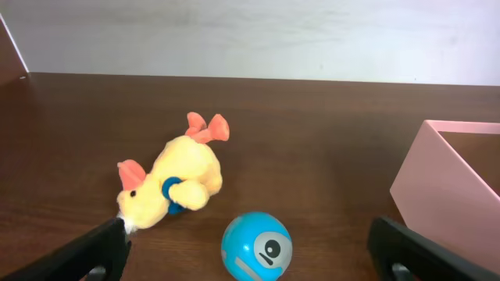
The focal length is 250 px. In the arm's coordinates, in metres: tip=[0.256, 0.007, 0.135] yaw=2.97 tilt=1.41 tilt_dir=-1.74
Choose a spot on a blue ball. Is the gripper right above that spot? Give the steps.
Blue ball: pixel (255, 249)
Spot straight below the gripper: below the picture
Error right in the picture ≈ 0.006 m
Error up in the picture ≈ 0.048 m
Picture right, in the arm's axes = (cos(yaw), sin(yaw)) = (cos(2.97), sin(2.97)) = (-0.985, 0.171)
Picture up, in the arm's axes = (-sin(yaw), cos(yaw)) = (-0.171, -0.985)
Move = error right · picture right + error up · picture up = 0.006 · (-0.985, 0.171) + 0.048 · (-0.171, -0.985) = (-0.014, -0.046) m
Target = tip + move = (0.256, 0.007) + (-0.014, -0.046) = (0.242, -0.039) m
Distance to move = √((-0.014)² + (-0.046)²) = 0.048 m
Lined up (within 0.02 m)? 0.048 ≥ 0.02, so no
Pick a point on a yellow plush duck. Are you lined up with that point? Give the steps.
Yellow plush duck: pixel (180, 184)
Spot straight below the gripper: below the picture
Error right in the picture ≈ -0.067 m
Error up in the picture ≈ 0.115 m
Picture right, in the arm's axes = (cos(yaw), sin(yaw)) = (cos(2.97), sin(2.97)) = (-0.985, 0.171)
Picture up, in the arm's axes = (-sin(yaw), cos(yaw)) = (-0.171, -0.985)
Move = error right · picture right + error up · picture up = -0.067 · (-0.985, 0.171) + 0.115 · (-0.171, -0.985) = (0.046, -0.125) m
Target = tip + move = (0.256, 0.007) + (0.046, -0.125) = (0.302, -0.118) m
Distance to move = √(0.046² + (-0.125)²) = 0.133 m
Lined up (within 0.02 m)? 0.133 ≥ 0.02, so no
